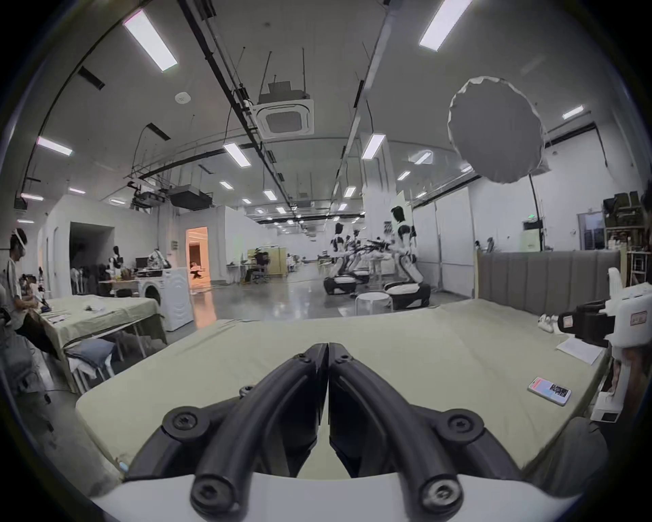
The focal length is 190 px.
* **the surface at x=364, y=266 camera range (centimetres):** 586
* **which nearer the surface at x=434, y=376 vs the surface at x=402, y=158:** surface at x=434, y=376
* **distance from camera to the surface at x=476, y=374 (centimetres):** 41
* **point-to-point distance the surface at x=277, y=331–the surface at x=402, y=158 (centimetres):** 871
* **the surface at x=277, y=331 observed depth (centimetres):** 100
* **the surface at x=360, y=151 depth (from camera) (centimetres):** 650
* **camera depth of the surface at x=384, y=189 (centimetres):** 630
* **d(the surface at x=364, y=266, the surface at x=360, y=151) (centimetres):** 436
